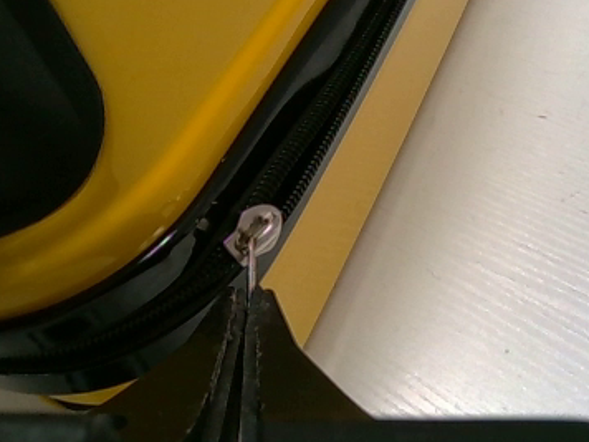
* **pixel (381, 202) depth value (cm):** 30.3
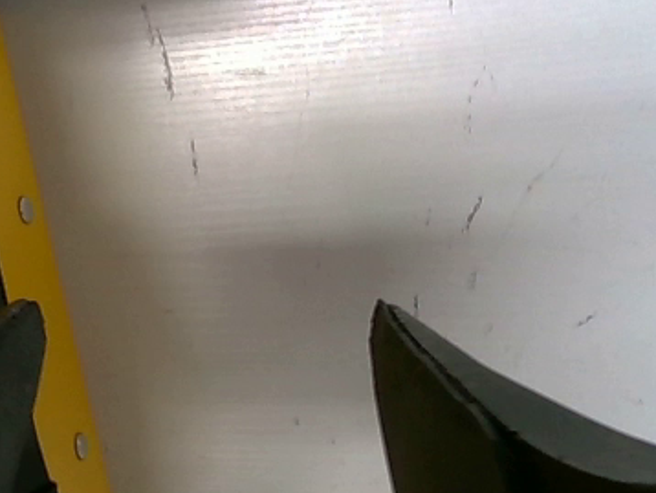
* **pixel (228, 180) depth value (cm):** 27.2
